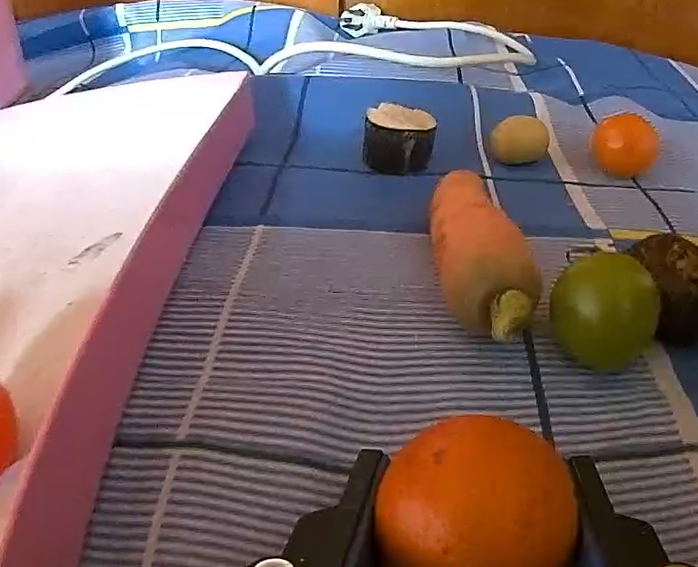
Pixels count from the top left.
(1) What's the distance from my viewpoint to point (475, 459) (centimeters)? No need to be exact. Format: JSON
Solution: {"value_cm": 9}
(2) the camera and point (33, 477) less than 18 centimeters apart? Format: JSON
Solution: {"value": true}
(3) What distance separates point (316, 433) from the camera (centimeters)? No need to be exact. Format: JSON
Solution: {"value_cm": 13}
